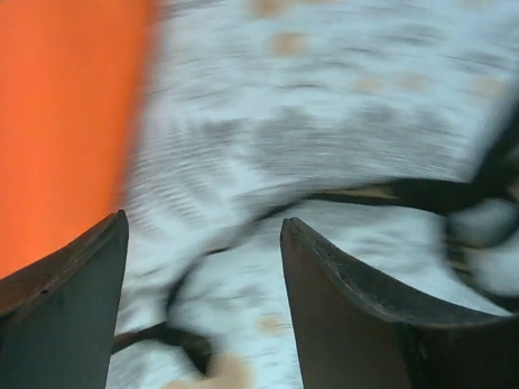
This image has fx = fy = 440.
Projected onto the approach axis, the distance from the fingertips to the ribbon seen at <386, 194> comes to 0.100 m.
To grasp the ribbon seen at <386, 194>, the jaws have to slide right.
